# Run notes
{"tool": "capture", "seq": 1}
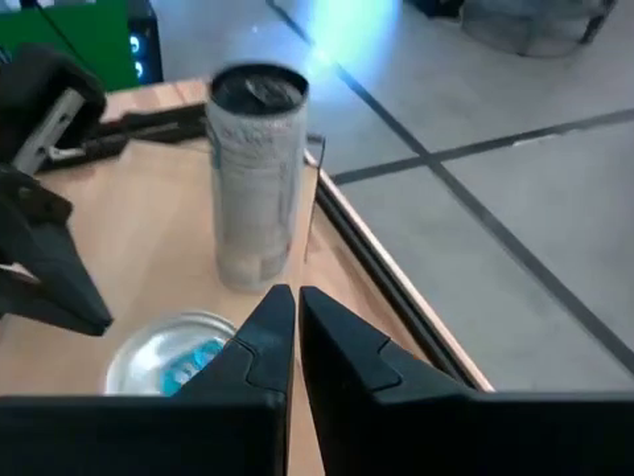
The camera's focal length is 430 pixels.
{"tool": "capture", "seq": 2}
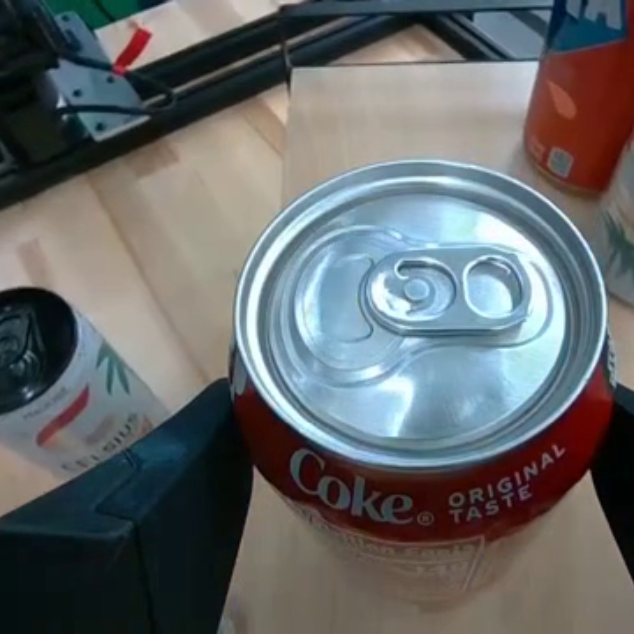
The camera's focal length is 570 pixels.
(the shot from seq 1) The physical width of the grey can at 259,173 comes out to 5.2 cm.
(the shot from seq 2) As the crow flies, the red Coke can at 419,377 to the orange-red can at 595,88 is 17.3 cm.
